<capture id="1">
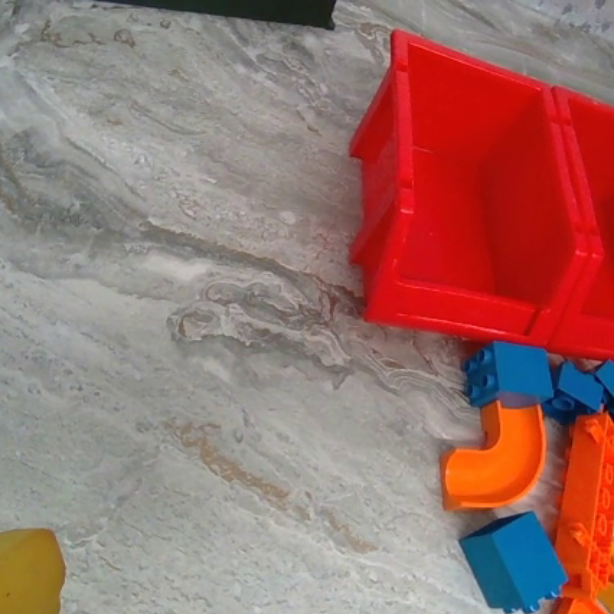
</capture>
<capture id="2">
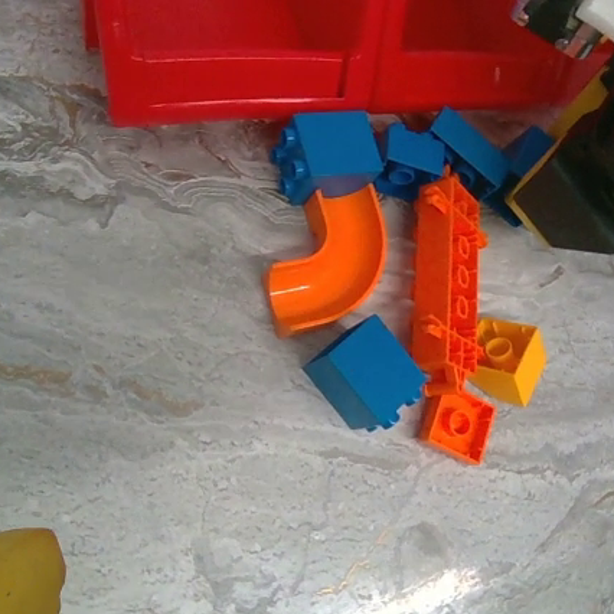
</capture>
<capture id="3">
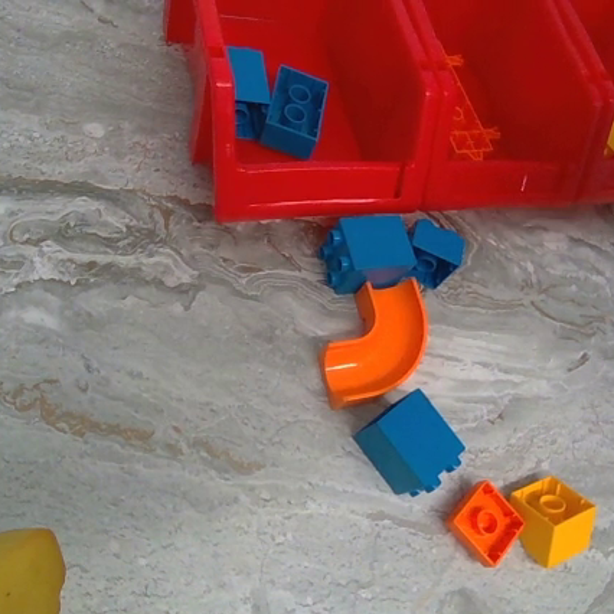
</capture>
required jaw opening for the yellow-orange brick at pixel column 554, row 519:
4 cm
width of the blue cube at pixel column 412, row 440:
4 cm
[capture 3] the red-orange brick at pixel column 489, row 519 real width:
4 cm
